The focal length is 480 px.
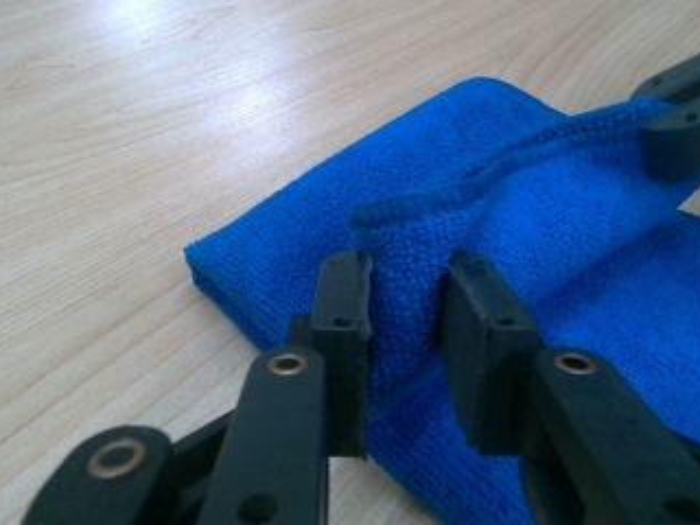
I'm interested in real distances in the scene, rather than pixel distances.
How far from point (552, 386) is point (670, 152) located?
10.3cm

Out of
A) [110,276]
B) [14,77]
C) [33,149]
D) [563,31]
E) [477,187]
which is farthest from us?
[563,31]

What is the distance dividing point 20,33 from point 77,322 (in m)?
0.199

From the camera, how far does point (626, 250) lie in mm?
168

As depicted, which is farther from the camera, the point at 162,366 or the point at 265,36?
the point at 265,36

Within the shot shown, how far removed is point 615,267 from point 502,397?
0.113 metres

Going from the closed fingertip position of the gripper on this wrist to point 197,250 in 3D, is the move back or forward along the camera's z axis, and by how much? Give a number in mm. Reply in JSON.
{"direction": "forward", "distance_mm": 41}

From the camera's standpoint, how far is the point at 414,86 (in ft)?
0.796

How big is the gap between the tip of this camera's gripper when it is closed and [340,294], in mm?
31

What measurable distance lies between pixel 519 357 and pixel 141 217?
0.508 feet

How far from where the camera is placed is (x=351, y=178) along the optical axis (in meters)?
0.169

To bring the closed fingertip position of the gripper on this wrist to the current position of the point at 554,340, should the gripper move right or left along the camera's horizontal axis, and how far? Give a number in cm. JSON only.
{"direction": "right", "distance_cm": 5.0}

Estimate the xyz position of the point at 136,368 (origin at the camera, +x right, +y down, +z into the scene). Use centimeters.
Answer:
(-6.5, 3.2, 14.5)

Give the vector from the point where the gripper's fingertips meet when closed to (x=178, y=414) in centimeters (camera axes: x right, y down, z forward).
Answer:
(-6.0, 3.6, 2.4)

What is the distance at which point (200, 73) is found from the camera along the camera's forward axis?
0.241 metres

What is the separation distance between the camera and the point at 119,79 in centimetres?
23.5

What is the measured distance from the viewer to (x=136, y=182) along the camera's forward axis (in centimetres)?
19.3

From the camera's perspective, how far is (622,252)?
0.167 m

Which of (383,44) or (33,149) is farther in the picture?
(383,44)

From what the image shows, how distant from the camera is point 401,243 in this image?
0.306 ft

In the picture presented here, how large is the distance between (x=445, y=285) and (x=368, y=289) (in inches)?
0.66

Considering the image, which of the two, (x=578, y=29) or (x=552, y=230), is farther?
(x=578, y=29)

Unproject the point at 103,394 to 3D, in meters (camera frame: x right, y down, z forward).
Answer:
(-0.073, 0.039, 0.140)

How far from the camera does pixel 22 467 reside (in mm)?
127

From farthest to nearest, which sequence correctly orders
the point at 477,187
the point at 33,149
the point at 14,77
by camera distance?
1. the point at 14,77
2. the point at 33,149
3. the point at 477,187

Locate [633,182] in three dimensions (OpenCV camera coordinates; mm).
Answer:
(83, -24, 138)

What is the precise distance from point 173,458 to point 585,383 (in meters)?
0.055
